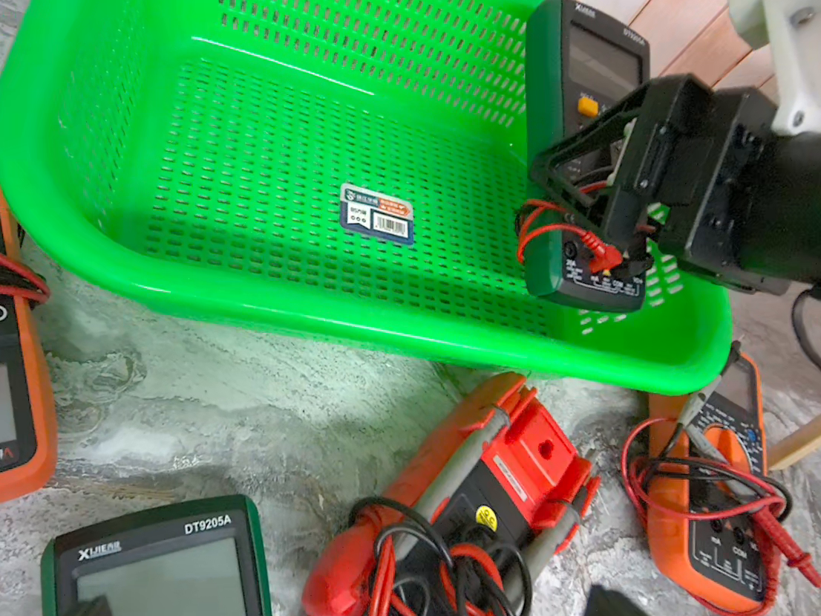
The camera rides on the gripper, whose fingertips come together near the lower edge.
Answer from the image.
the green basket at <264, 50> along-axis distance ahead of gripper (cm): 33
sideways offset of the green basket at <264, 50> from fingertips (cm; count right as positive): -6
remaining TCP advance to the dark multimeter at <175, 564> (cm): 8
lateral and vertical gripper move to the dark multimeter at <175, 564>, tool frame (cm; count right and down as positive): [-7, 9]
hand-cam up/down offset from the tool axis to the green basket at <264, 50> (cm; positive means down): -9
